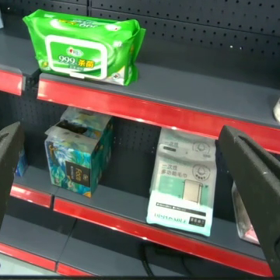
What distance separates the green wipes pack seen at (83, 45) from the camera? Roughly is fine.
0.42 m
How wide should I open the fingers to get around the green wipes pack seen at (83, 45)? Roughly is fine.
0.11 m
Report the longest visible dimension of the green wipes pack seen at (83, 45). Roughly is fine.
0.19 m
